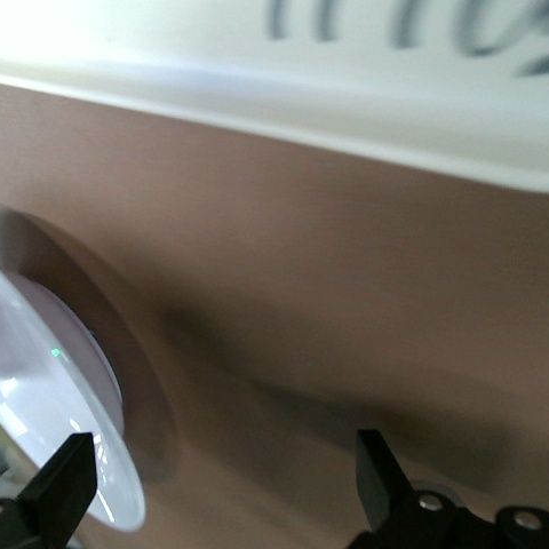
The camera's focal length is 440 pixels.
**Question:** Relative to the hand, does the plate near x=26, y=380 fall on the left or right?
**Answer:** Going by the photo, left.

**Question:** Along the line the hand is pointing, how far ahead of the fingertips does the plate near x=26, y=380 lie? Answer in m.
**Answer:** The plate near x=26, y=380: 0.152 meters.

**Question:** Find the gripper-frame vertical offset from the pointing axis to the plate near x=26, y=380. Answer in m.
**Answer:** It's 0.033 meters down in the gripper's frame.

